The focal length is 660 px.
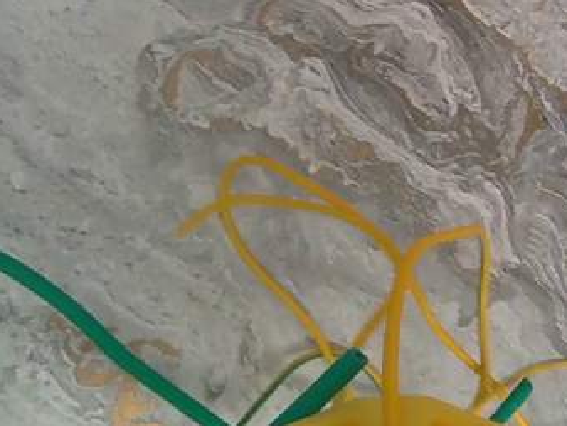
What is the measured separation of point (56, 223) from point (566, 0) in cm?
13.9

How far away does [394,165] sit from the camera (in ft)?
0.524

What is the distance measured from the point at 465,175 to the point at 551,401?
0.067 m

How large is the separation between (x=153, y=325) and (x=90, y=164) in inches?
1.45

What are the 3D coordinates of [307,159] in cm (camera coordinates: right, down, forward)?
(0.6, -1.3, 15.4)

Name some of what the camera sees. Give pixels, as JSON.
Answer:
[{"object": "yellow cable", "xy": [406, 288]}]

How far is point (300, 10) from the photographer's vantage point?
15.3cm

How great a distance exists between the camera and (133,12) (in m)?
0.144

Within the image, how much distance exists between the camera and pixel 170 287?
14.8 centimetres

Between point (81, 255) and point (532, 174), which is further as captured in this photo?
point (532, 174)

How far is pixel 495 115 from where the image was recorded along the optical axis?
0.166 m

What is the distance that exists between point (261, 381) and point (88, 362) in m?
0.037

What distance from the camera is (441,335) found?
16.2 cm

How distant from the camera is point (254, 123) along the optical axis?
15.1cm

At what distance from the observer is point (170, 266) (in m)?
0.148

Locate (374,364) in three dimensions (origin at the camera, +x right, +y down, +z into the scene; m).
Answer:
(0.022, 0.037, 0.160)
